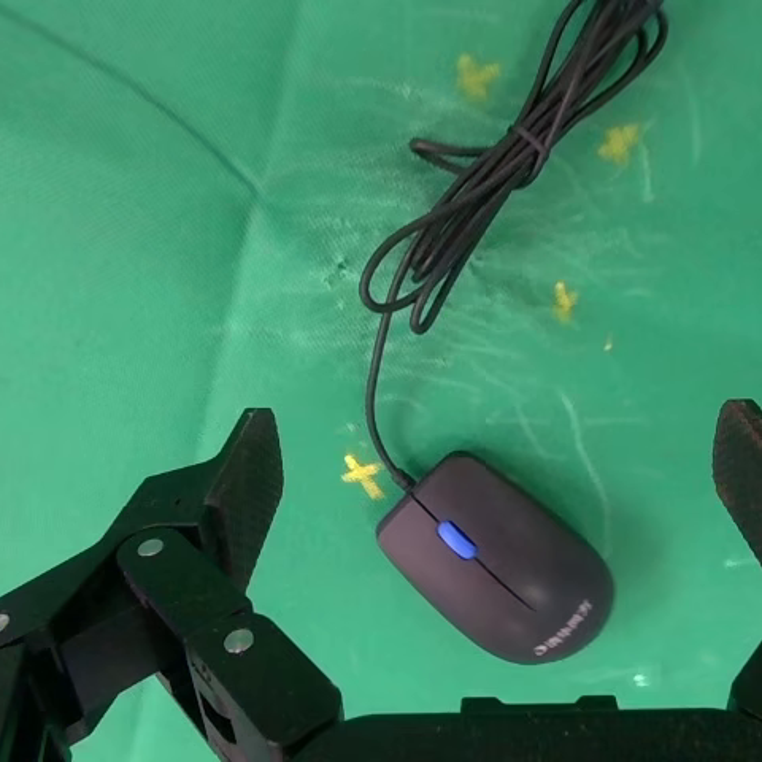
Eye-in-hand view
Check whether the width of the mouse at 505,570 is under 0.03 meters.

no

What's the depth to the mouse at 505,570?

approx. 27.6 centimeters

